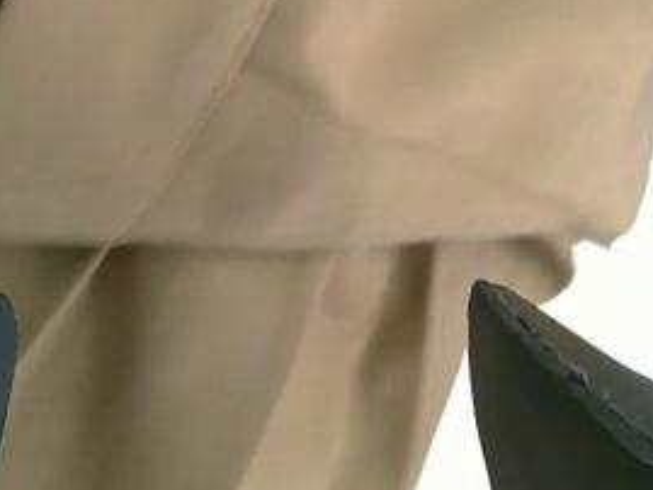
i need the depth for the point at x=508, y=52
7.8 inches.
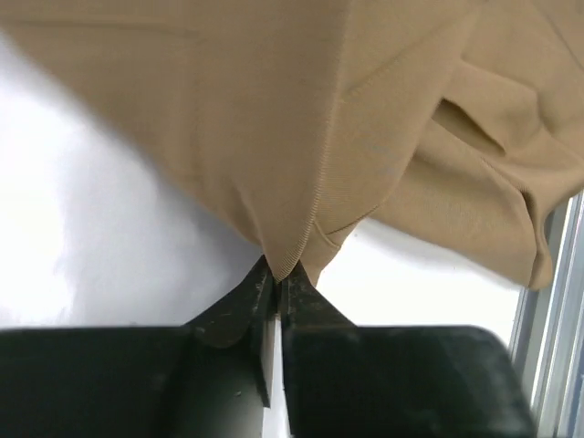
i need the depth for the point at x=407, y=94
6.1 inches.
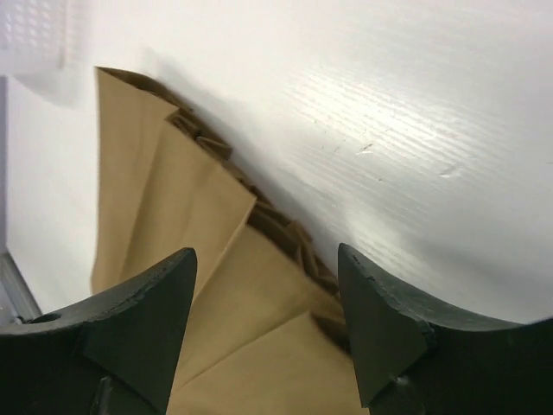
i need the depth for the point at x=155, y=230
10.6 inches.
